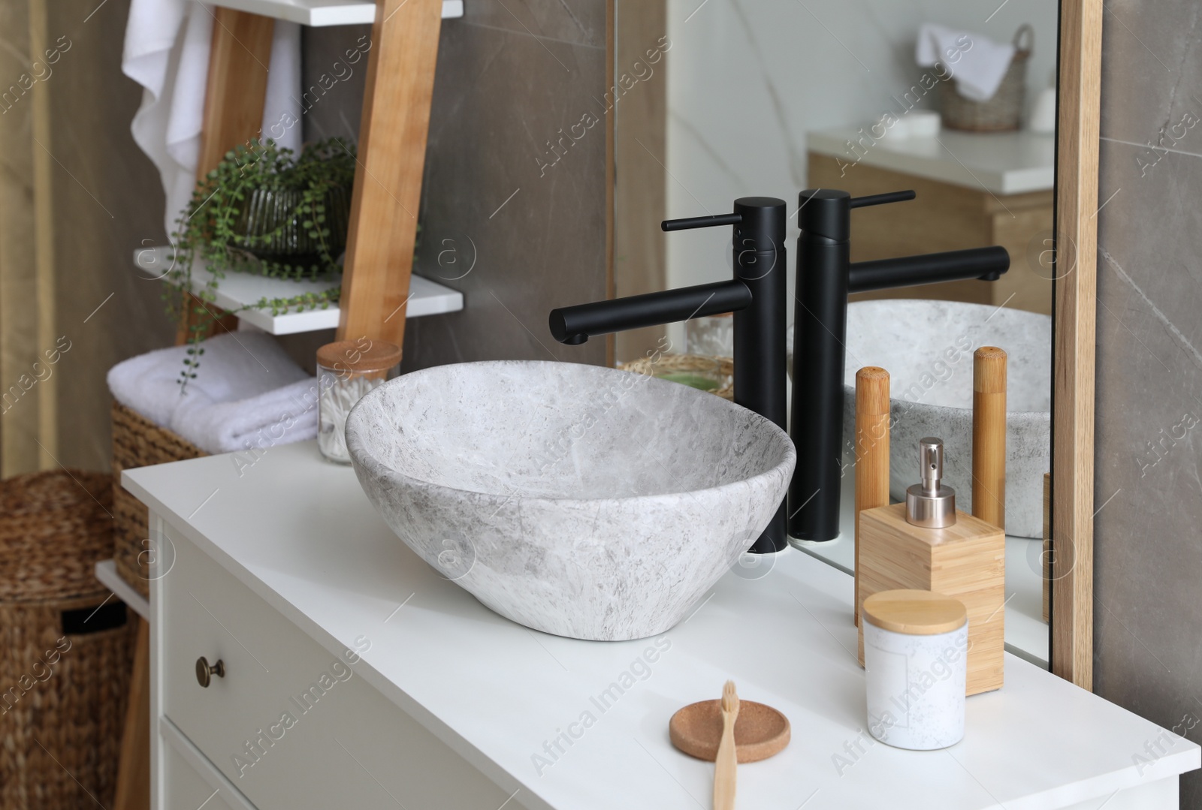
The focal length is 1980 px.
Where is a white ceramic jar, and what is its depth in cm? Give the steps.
Pixel: (915, 668)
Opposite edges: (911, 590), (919, 750)
Apparent span = √((919 − 911)² + (750 − 590)²) = 160 px
Physical span ≈ 10.3 cm
Distance from the camera = focal length × physical span ÷ apparent span = 1980 × 10.3 ÷ 160 = 127.5 cm
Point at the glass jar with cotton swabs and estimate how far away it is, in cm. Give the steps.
Pixel: (348, 386)
Opposite edges: (321, 453), (369, 340)
Apparent span = √((369 − 321)² + (453 − 340)²) = 123 px
Physical span ≈ 11.1 cm
Distance from the camera = focal length × physical span ÷ apparent span = 1980 × 11.1 ÷ 123 = 178.7 cm
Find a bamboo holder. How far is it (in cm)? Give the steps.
Pixel: (871, 452)
Opposite edges: (859, 625), (873, 365)
Apparent span = √((873 − 859)² + (625 − 365)²) = 260 px
Physical span ≈ 18.5 cm
Distance from the camera = focal length × physical span ÷ apparent span = 1980 × 18.5 ÷ 260 = 140.9 cm
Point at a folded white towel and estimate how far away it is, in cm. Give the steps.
Pixel: (224, 394)
Opposite edges: (108, 382), (315, 404)
Apparent span = √((315 − 108)² + (404 − 382)²) = 208 px
Physical span ≈ 21.4 cm
Distance from the camera = focal length × physical span ÷ apparent span = 1980 × 21.4 ÷ 208 = 203.7 cm
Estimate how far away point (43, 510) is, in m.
2.333
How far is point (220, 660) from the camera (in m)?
1.627
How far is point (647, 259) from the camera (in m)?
1.754
